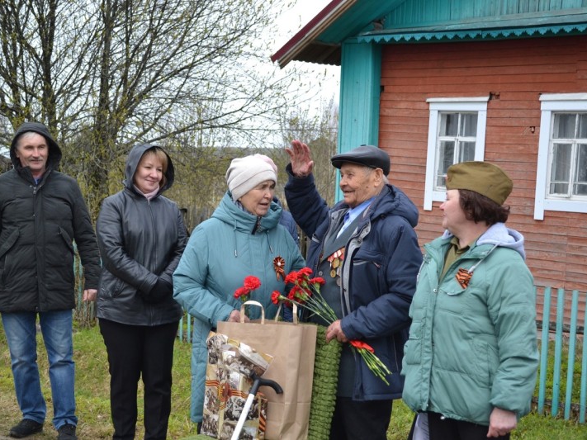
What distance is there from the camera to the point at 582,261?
9821 mm

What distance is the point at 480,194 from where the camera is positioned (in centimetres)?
290

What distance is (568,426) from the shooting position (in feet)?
19.3

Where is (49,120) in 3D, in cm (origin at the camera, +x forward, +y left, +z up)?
(1111, 366, 149)

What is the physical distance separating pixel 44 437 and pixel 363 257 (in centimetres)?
296

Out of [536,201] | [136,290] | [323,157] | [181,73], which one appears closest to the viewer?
[136,290]

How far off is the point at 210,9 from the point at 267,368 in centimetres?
963

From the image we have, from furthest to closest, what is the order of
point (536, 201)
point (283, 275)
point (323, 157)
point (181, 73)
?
point (323, 157) → point (181, 73) → point (536, 201) → point (283, 275)

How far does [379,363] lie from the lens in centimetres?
324

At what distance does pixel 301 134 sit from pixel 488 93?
12.4 feet

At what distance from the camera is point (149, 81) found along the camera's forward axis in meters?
11.8

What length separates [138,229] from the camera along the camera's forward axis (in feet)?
14.3

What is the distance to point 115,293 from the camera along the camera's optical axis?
430 centimetres

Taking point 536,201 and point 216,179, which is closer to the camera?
point 536,201

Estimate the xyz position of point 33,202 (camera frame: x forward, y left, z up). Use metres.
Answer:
(4.75, 1.67, 0.11)

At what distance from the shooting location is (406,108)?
11.1 meters

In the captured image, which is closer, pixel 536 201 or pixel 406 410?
pixel 406 410

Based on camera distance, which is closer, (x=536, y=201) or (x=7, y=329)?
(x=7, y=329)

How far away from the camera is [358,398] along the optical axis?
10.6 ft

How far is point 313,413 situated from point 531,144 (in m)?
7.88

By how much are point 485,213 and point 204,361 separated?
1.61m

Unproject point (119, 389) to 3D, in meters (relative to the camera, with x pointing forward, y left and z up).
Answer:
(4.34, 1.02, -0.99)

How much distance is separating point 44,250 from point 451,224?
2881 mm
